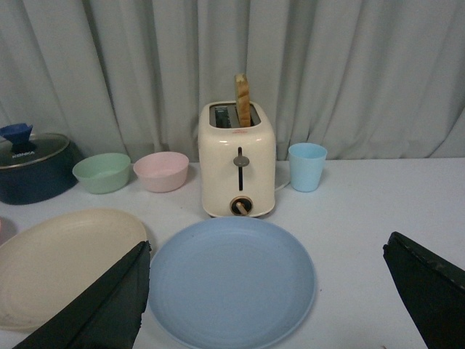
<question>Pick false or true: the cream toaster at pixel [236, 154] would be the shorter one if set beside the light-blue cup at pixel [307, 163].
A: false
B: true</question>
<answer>A</answer>
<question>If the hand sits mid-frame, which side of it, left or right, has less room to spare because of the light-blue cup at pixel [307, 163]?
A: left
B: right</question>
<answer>B</answer>
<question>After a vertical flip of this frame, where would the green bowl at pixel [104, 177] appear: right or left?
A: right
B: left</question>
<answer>B</answer>
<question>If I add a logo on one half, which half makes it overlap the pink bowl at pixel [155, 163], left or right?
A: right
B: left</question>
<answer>B</answer>
